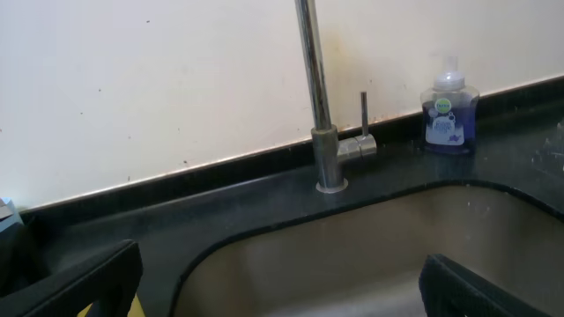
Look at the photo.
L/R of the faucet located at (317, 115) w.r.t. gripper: right
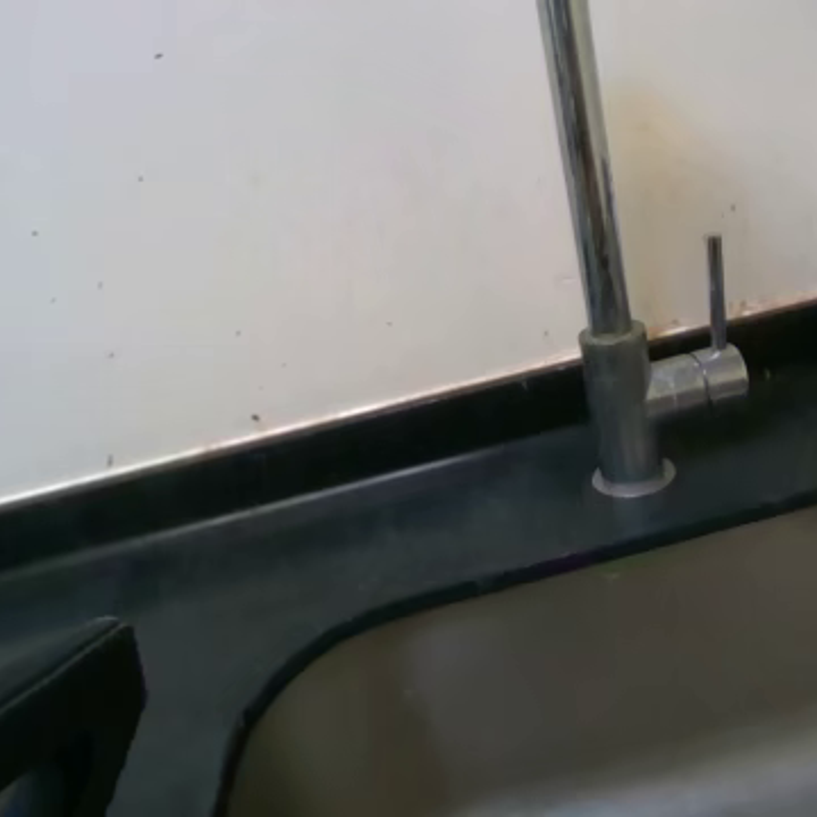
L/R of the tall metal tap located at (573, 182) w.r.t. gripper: right
